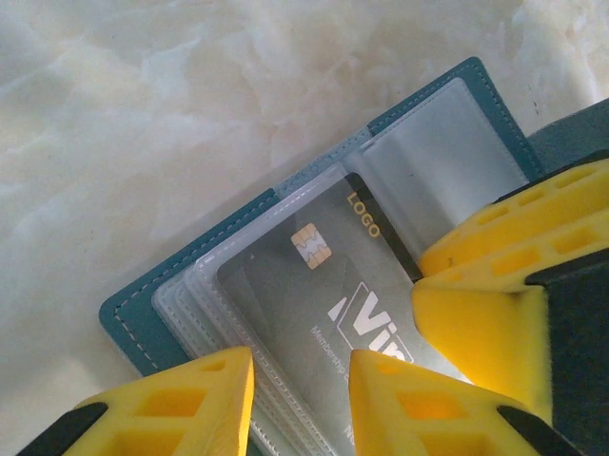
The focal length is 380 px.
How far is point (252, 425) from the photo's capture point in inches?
3.70

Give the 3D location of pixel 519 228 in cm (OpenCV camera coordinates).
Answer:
(6.4, -0.1, 10.8)

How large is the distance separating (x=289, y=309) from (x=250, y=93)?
0.07 m

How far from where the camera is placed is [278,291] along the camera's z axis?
10.0 centimetres

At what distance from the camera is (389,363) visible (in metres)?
0.08

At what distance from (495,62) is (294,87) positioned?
122 mm

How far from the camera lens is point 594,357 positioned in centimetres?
6.8

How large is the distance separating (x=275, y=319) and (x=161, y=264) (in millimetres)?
33

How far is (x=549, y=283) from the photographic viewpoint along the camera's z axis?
6.8cm

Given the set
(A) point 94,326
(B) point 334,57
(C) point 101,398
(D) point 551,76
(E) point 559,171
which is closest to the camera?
(C) point 101,398

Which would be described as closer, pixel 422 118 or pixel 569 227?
pixel 569 227

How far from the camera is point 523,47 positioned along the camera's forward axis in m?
0.20

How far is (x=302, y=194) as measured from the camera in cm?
10.8

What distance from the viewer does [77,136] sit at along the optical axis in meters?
0.09

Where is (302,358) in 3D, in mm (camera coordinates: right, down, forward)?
(1, 34, 100)

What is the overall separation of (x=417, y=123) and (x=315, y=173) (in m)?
0.05

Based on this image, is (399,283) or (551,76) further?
(551,76)

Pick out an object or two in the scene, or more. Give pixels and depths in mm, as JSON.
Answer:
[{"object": "thin dark grey plastic card", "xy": [324, 286], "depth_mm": 106}, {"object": "tiny gold chip", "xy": [313, 247], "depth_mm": 106}]
